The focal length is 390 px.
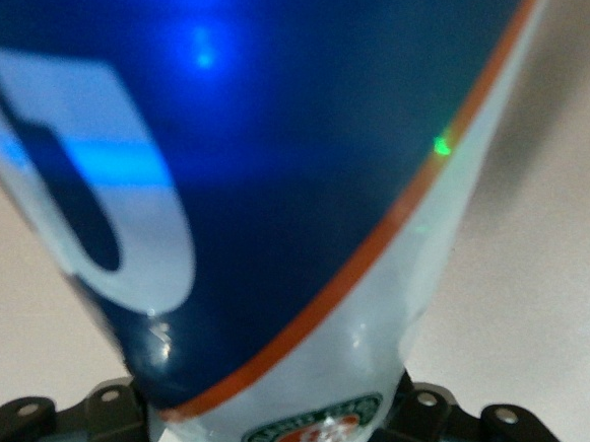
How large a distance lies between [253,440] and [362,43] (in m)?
0.09

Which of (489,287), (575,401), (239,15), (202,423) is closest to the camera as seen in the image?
(239,15)

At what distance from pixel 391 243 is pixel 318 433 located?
5.1cm

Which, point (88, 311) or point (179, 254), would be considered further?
point (88, 311)

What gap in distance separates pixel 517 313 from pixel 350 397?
0.12m

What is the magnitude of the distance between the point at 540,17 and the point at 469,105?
0.082 ft

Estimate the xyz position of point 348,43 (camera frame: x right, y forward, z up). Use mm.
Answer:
(10, 73, 33)

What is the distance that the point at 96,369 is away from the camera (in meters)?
0.22

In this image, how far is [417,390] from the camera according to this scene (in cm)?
11.5

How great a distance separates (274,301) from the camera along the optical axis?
0.07 meters

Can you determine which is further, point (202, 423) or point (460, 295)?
point (460, 295)

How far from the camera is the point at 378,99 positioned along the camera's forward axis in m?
0.09

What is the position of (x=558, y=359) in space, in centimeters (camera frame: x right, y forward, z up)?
(14.0, 20.5, -7.4)

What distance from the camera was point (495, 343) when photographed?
194 mm

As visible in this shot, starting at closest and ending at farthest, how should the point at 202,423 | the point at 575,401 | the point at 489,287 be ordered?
the point at 202,423
the point at 489,287
the point at 575,401

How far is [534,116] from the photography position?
0.352ft

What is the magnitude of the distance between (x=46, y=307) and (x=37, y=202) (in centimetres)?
13.9

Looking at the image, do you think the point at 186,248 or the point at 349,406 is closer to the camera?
the point at 186,248

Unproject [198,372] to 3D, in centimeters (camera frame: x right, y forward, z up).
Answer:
(-2.0, 8.3, -3.2)

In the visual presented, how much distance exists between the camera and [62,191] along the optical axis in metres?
0.06

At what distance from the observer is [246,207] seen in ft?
0.22

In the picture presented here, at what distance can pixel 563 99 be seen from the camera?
104 mm

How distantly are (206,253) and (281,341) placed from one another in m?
0.02
